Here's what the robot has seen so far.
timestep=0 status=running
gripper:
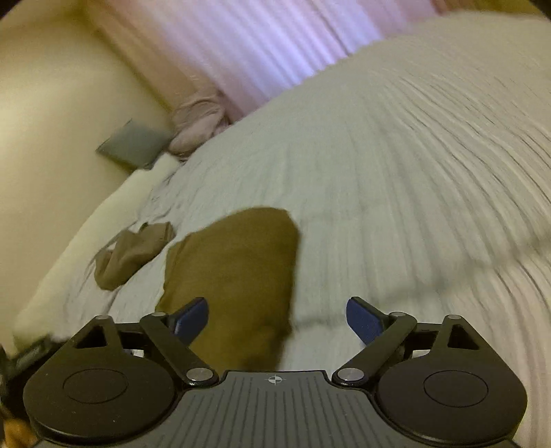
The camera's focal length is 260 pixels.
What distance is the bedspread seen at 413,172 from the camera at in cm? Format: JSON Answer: {"estimate_cm": 25.5}
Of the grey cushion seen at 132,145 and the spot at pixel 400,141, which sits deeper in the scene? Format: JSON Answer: {"estimate": "grey cushion seen at 132,145"}
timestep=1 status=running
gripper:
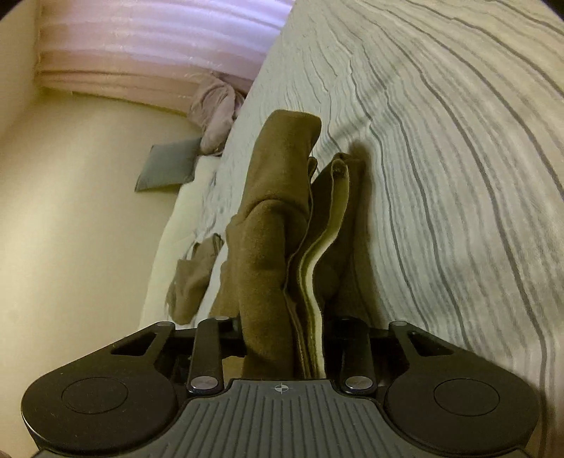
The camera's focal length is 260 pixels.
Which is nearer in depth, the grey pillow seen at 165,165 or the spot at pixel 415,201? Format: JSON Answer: {"estimate": "spot at pixel 415,201"}
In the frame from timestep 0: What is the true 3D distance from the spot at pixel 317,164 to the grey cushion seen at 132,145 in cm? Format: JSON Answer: {"estimate_cm": 148.3}
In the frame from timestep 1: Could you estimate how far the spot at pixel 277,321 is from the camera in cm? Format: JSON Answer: {"estimate_cm": 9.4}
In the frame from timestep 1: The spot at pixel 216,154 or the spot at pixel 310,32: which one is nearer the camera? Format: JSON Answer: {"estimate": "spot at pixel 310,32"}
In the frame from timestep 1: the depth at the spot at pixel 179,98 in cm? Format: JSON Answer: {"estimate_cm": 177.7}
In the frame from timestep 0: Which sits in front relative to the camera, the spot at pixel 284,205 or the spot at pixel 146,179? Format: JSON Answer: {"estimate": "spot at pixel 284,205"}
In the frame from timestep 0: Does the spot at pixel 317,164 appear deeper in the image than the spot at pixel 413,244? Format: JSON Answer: {"estimate": true}
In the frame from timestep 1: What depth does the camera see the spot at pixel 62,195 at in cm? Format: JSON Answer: {"estimate_cm": 126.1}
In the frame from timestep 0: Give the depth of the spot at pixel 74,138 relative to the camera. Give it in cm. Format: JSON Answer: {"estimate_cm": 114.8}
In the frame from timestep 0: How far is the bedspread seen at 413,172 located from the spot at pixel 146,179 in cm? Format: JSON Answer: {"estimate_cm": 146.3}
